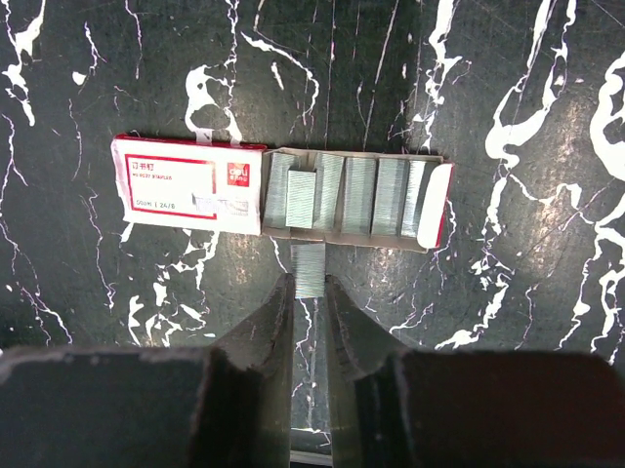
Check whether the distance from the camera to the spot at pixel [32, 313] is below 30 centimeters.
yes
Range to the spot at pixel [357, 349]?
7.9 centimeters
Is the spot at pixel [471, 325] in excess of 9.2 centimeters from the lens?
yes
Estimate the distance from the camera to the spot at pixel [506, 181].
16.5 centimeters
